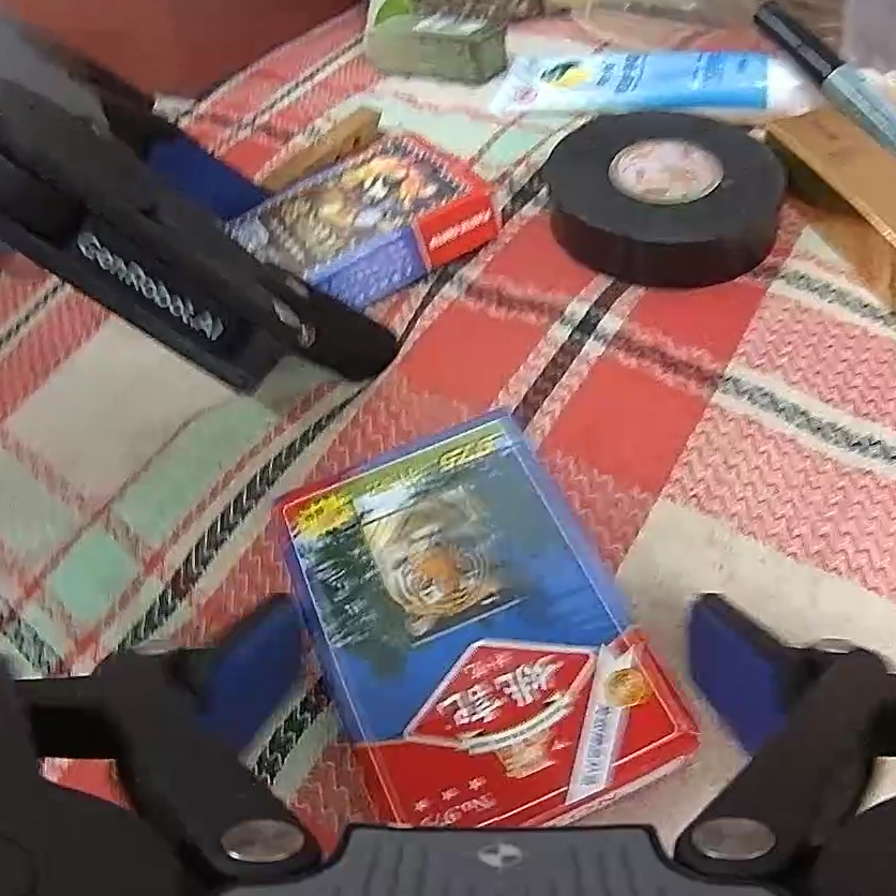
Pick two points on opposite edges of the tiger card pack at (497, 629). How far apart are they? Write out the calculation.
Physical size: about 5.4 cm
Endpoints: (330, 695), (615, 583)
Size in the image = sqrt((615 - 330)^2 + (695 - 583)^2) = 306 px
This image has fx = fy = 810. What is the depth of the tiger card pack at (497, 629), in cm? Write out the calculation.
Depth = focal length * physical size / size in the image = 810 * 5.4 / 306 = 14.3 cm
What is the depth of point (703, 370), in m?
0.216
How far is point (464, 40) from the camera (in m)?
0.319
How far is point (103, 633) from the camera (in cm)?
18.0
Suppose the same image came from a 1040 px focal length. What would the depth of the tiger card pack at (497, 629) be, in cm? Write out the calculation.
Depth = focal length * physical size / size in the image = 1040 * 5.4 / 306 = 18.4 cm
